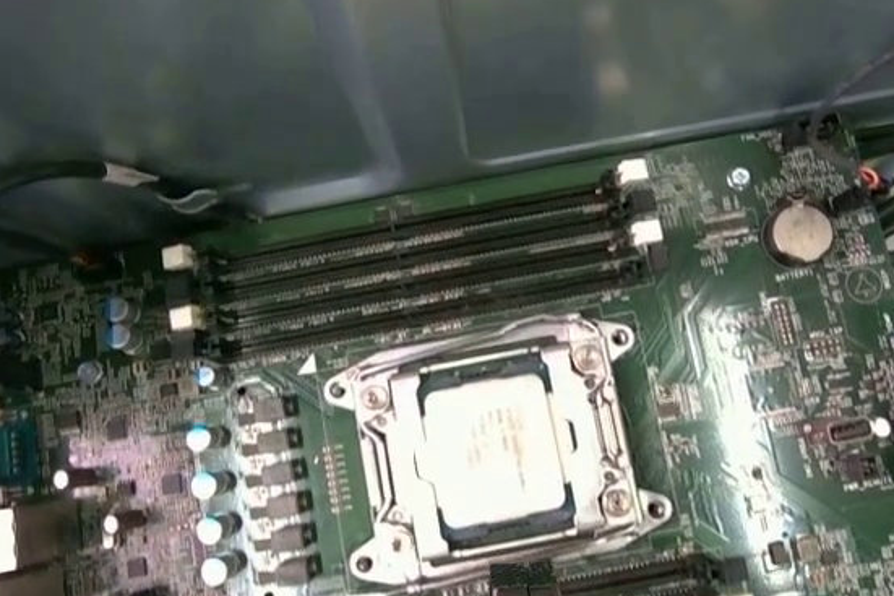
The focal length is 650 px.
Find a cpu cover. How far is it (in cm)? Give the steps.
Location: (576, 385)
Endpoints: (366, 474), (622, 422)
Size in pixels = sqrt((622 - 366)^2 + (474 - 422)^2) = 261 px
Real size: about 8.3 cm
Distance = focal length * real size / size in pixels = 650 * 8.3 / 261 = 20.7 cm
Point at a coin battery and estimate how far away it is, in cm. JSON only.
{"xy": [802, 229], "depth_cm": 21.1}
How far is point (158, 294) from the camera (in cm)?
21.8
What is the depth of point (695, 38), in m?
0.16
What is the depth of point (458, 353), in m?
0.21
